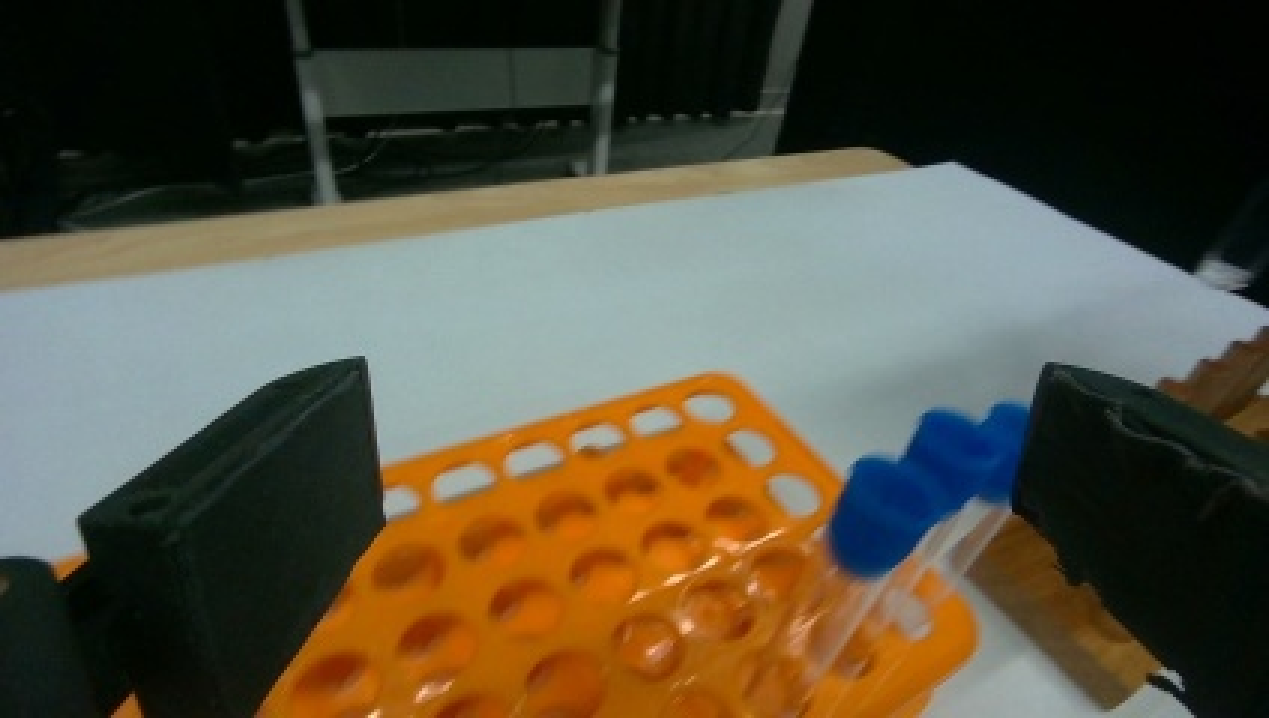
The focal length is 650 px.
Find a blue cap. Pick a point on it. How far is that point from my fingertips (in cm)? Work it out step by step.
Where the fingertips would meet: pixel (690, 403), depth ≈ 11.4 cm
Blue cap: pixel (887, 501), depth ≈ 10.9 cm
Forward = object depth − fingertip depth = 10.9 − 11.4 = -0.5 cm
Right of the fingertips ≈ 3.3 cm
Down from the fingertips ≈ 1.6 cm
Straight-line distance = √(forward² + right² + down²) = √((-0.5)² + 3.3² + 1.6²) = 3.7 cm
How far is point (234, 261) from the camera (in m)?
0.384
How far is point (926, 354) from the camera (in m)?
0.363
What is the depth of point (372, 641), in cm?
15.2
